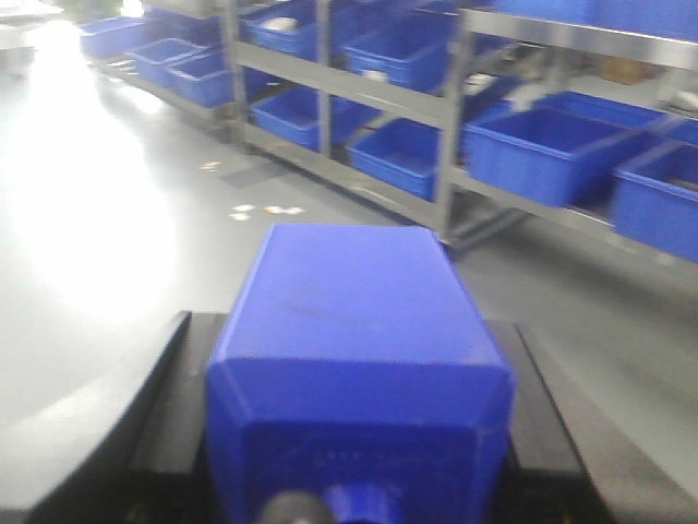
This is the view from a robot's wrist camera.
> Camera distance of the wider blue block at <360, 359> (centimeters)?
7.6 centimeters
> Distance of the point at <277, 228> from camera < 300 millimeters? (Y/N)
Y
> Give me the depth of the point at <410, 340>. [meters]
0.081 meters
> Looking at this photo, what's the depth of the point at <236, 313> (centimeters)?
8.6 centimeters
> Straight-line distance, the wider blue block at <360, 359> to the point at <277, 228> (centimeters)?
5.0 centimeters
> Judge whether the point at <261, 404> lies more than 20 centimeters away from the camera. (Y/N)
N
